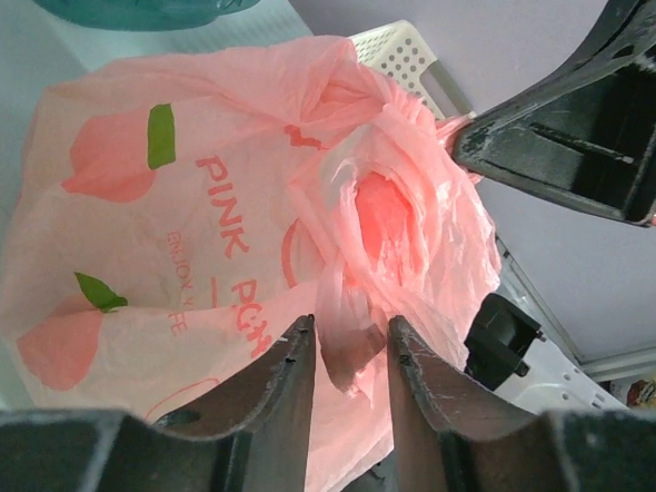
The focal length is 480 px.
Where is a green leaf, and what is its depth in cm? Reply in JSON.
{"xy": [159, 116], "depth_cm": 22.8}
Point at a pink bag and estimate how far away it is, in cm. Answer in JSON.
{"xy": [248, 195], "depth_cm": 24.9}
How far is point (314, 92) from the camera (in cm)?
19.6
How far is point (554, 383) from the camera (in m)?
0.374
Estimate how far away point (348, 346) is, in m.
0.147
